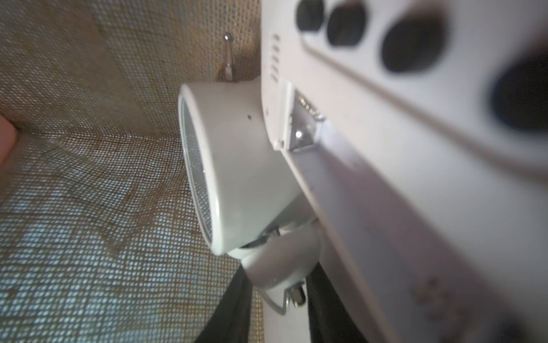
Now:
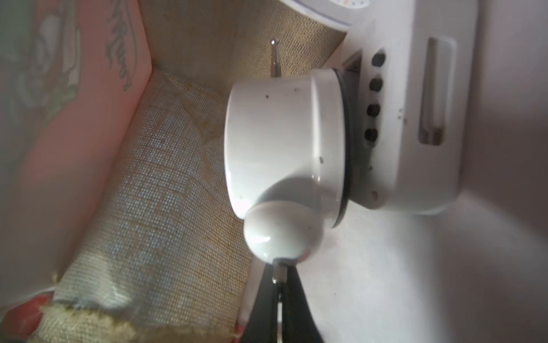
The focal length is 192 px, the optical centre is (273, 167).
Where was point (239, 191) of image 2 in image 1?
moved
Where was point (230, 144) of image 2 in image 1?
moved
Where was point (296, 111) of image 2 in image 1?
moved
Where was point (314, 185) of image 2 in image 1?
moved
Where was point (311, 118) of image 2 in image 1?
moved
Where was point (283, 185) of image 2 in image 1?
moved
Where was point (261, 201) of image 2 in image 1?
moved
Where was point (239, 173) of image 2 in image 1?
moved
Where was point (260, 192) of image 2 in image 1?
moved
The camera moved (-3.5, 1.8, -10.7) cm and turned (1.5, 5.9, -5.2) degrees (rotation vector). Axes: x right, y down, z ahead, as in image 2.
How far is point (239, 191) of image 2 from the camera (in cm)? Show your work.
Match in image 1: it moved, so can't triangulate
Depth ~ 8.4 cm
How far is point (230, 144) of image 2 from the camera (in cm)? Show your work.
Match in image 1: it moved, so can't triangulate
Depth ~ 8.4 cm
